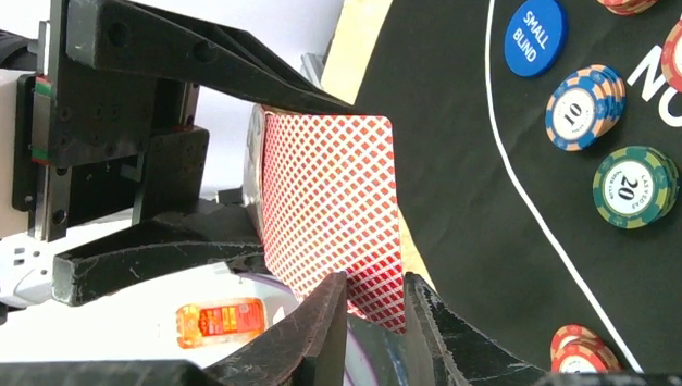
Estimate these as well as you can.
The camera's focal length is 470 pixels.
Operator: How far is the spot at pixel (671, 5) from me, looking through this camera in inches?
Robot: 8.5 inches.
Operator: If you measured straight from the spot at pixel (671, 5) to the spot at pixel (148, 308) with a ruler, what would you get in inches?
Robot: 34.0 inches.
Operator: Which is closer to where the photo was taken from, the spot at pixel (255, 373) or the spot at pixel (547, 291)?
Robot: The spot at pixel (255, 373).
Operator: For the spot at pixel (41, 187) and the spot at pixel (148, 308), which is farther from the camera?
Robot: The spot at pixel (148, 308).
Operator: How distant is the spot at pixel (348, 351) from the spot at pixel (255, 373) in inches?
Robot: 19.8 inches.
Operator: What is the distance between the camera and the spot at pixel (53, 145) in inches?
Robot: 6.6 inches.
